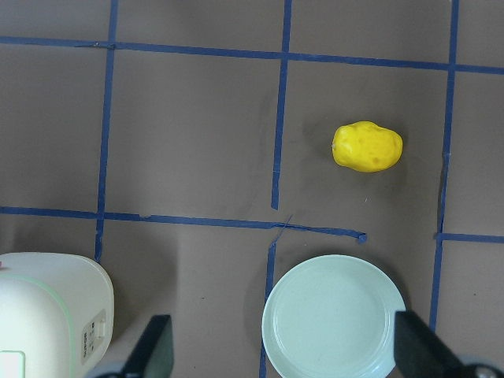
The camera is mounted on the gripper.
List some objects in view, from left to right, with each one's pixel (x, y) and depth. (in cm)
1. white rice cooker: [57, 309]; 35.6 cm
2. white plate: [330, 316]; 51.2 cm
3. yellow bell pepper: [367, 146]; 45.9 cm

